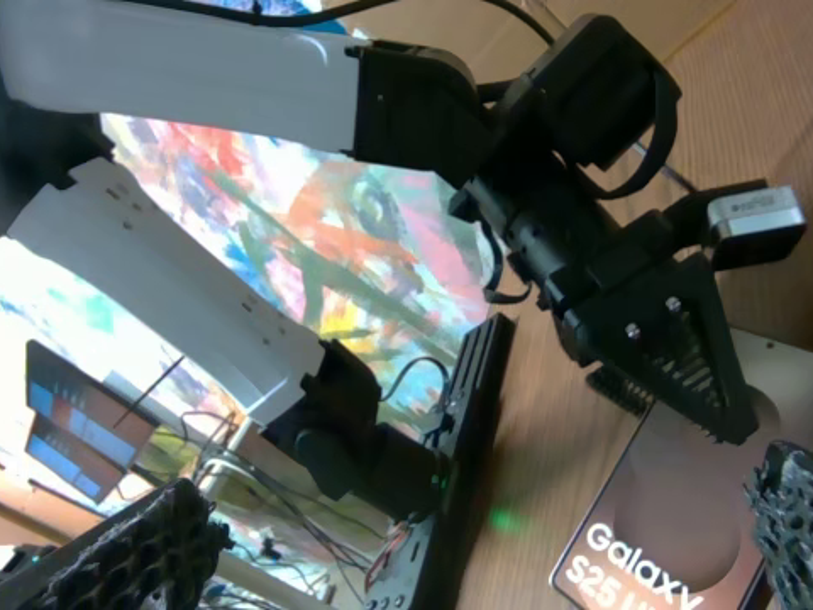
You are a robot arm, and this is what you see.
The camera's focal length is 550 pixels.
Checking alignment with the phone near <659, 553>: does the arm go left or right? Reply in plain English. -> From the hand's current position, the phone near <659, 553> is to the right.
The phone near <659, 553>: still ahead of the fingertips after they advance 2.5 in in the direction they face? (Y/N) -> Y
